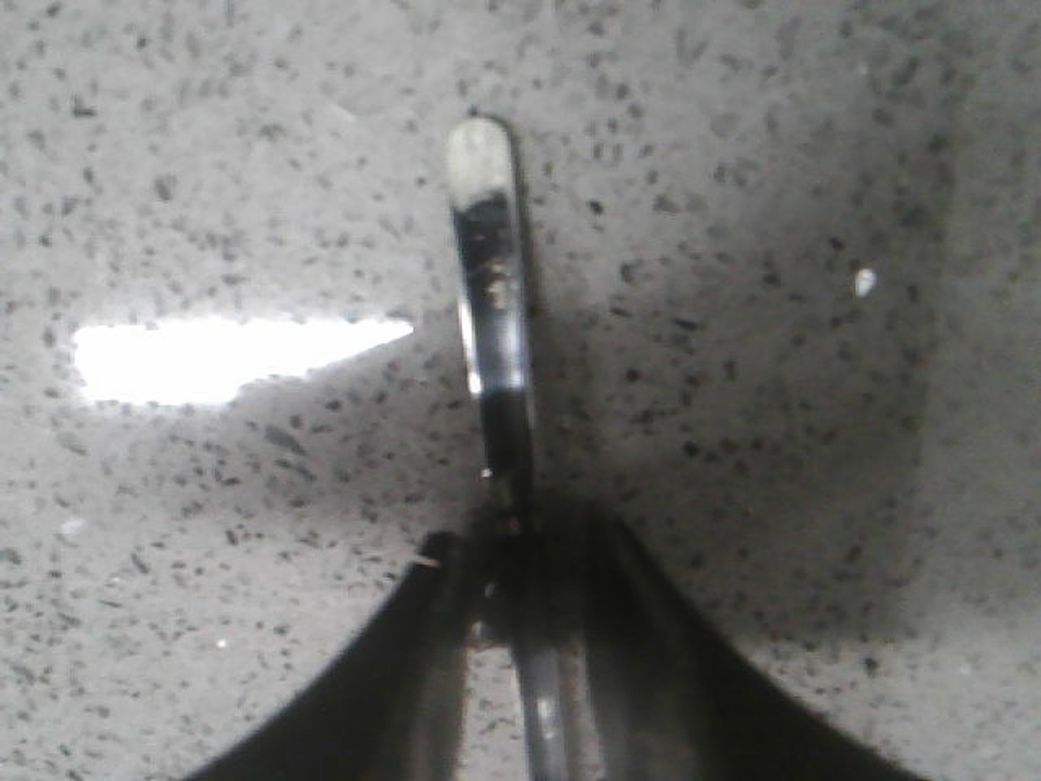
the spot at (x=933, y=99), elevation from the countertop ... 0 millimetres.
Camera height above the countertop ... 111 millimetres.
